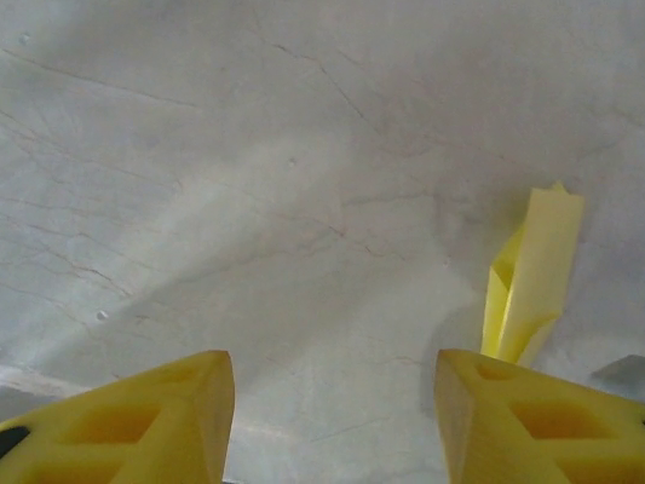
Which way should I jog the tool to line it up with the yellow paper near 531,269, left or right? right
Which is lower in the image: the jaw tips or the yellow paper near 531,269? the jaw tips
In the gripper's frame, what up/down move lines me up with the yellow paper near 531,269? 13.3 cm down
